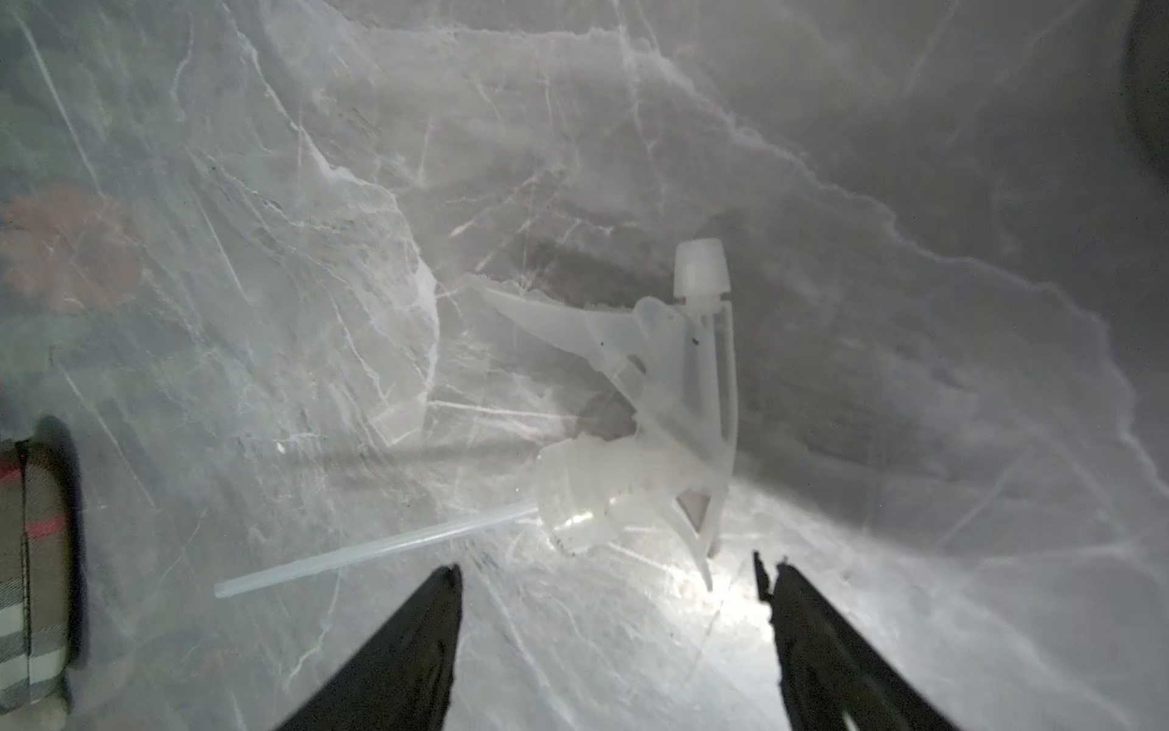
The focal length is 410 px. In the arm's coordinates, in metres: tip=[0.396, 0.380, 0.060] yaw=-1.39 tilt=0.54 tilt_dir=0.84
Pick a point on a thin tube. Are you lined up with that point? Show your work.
Thin tube: pixel (472, 524)
Where the gripper would land: (648, 518)
Offset right in the picture ≈ -0.071 m
Offset up in the picture ≈ -0.014 m
Picture right, in the arm's axes = (cos(yaw), sin(yaw)) = (cos(-1.39), sin(-1.39)) = (0.180, -0.984)
Picture up, in the arm's axes = (-sin(yaw), cos(yaw)) = (0.984, 0.180)
Move = offset right · picture right + offset up · picture up = -0.071 · (0.180, -0.984) + (-0.014) · (0.984, 0.180) = (-0.027, 0.067) m
Target = tip + move = (0.396, 0.380) + (-0.027, 0.067) = (0.369, 0.447) m
Distance to move = √((-0.027)² + 0.067²) = 0.072 m
Lined up (within 0.02 m)? 0.072 ≥ 0.02, so no
